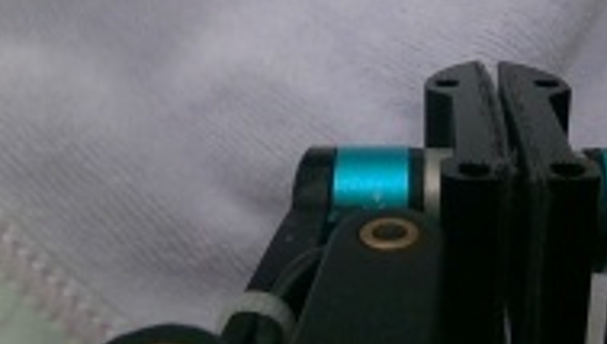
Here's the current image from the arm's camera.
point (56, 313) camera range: 4.4 inches.
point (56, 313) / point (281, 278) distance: 1.9 inches.
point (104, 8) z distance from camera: 4.9 inches.
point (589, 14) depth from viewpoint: 5.1 inches.
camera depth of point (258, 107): 4.9 inches.
